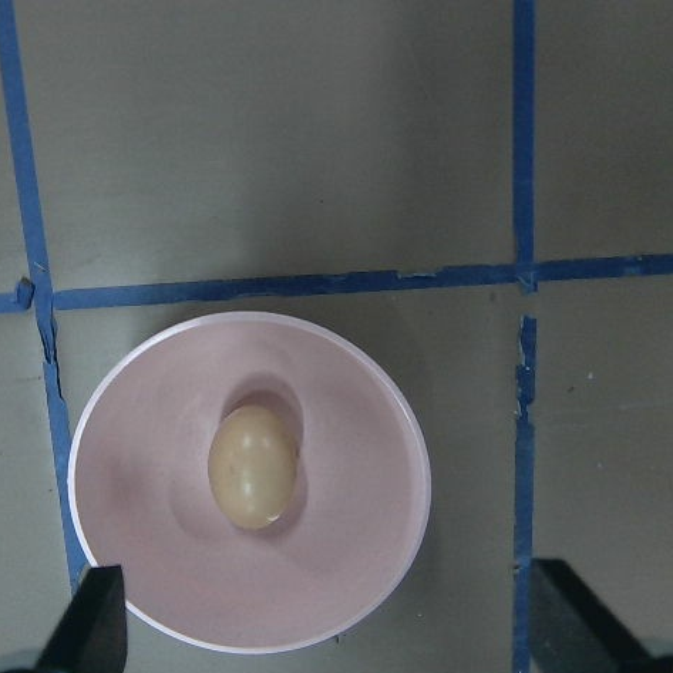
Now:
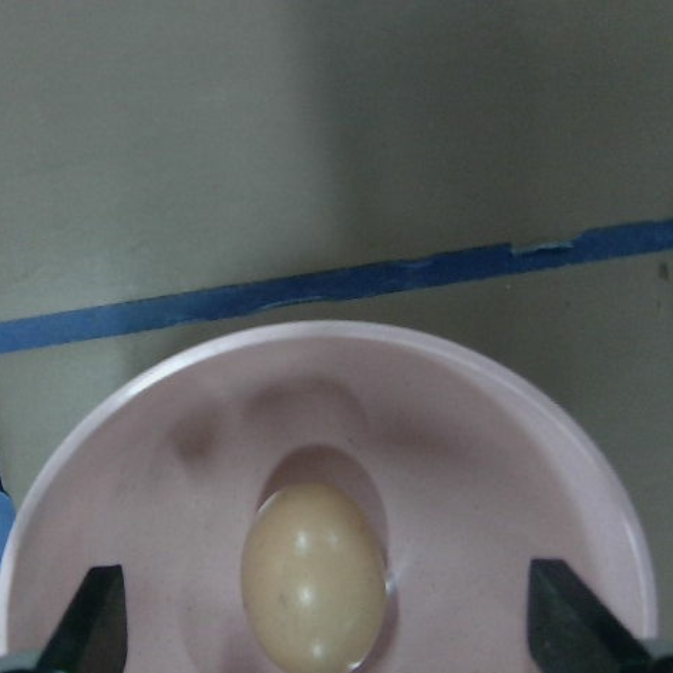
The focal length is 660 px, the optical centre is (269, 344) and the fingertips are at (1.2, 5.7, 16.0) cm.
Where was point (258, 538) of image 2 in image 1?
[221, 437]
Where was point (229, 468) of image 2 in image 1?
[207, 394]
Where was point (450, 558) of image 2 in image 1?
[339, 464]
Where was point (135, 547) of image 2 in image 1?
[145, 439]
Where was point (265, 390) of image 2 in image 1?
[233, 349]
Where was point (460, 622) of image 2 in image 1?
[341, 504]
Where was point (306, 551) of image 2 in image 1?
[249, 447]
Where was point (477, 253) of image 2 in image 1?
[376, 275]
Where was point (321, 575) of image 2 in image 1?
[256, 463]
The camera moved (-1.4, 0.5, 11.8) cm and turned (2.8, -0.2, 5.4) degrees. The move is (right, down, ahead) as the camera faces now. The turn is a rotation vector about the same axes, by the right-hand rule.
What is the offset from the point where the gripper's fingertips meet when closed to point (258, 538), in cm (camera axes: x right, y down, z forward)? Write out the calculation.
In image 1: (221, 437)
Lens distortion: small
With the camera's turn undone = (221, 437) rotated by (-2.8, 0.2, -5.4) degrees = (233, 474)
Shift in y = 474 - 538 = -64 px
Pixels from centre = 474 - 344 = 130 px
Depth = (focal length * move down - pixels from centre * move ahead) / shift = (660 * 0.5 - 130 * 11.8) / (-64) = (330 - 1534) / (-64) = -1204 / (-64) = 18.8 cm
Right of the camera = (x - centre x) * depth / focal length = (258 - 269) * 18.8 / 660 = -0.3 cm
Down from the camera = (y - centre y) * depth / focal length = (538 - 344) * 18.8 / 660 = 5.5 cm
Offset = (right, down, depth) - fingertips = (-0.3, 5.5, 18.8) - (1.2, 5.7, 16.0) = (-1.5, -0.2, 2.8) cm
If I closed now, would that point be between the fingertips? no
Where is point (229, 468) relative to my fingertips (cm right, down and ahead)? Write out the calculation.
In image 1: (207, 394)
Lens distortion: small
With the camera's turn undone = (207, 394) rotated by (-2.8, 0.2, -5.4) degrees = (216, 432)
Shift in y = 432 - 468 = -36 px
Pixels from centre = 432 - 344 = 88 px
Depth = (focal length * move down - pixels from centre * move ahead) / shift = (660 * 0.5 - 88 * 11.8) / (-36) = (330 - 1038.4) / (-36) = -708.4 / (-36) = 19.7 cm
Right of the camera = (x - centre x) * depth / focal length = (229 - 269) * 19.7 / 660 = -1.2 cm
Down from the camera = (y - centre y) * depth / focal length = (468 - 344) * 19.7 / 660 = 3.7 cm
Offset = (right, down, depth) - fingertips = (-1.2, 3.7, 19.7) - (1.2, 5.7, 16.0) = (-2.4, -2.0, 3.7) cm
If I closed now, would that point be between the fingertips? no
